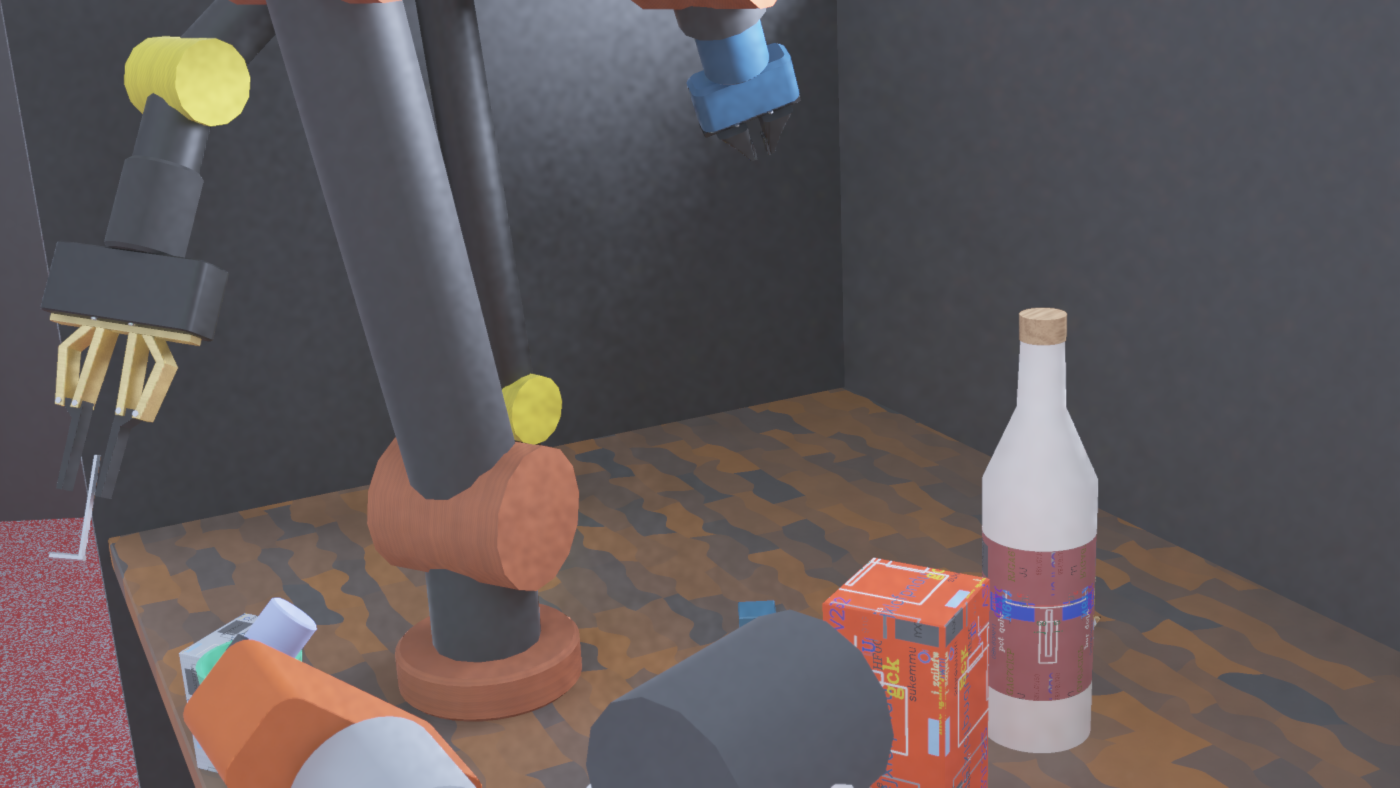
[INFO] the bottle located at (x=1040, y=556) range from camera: 104.5 cm.
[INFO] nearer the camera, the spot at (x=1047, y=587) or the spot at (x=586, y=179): The spot at (x=1047, y=587).
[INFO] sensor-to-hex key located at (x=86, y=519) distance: 117.1 cm.
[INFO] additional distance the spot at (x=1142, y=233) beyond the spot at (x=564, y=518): 18.3 cm.
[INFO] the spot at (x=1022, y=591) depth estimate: 105.7 cm.
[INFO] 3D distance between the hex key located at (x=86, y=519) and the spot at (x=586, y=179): 68.0 cm.
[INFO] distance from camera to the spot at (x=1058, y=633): 106.2 cm.
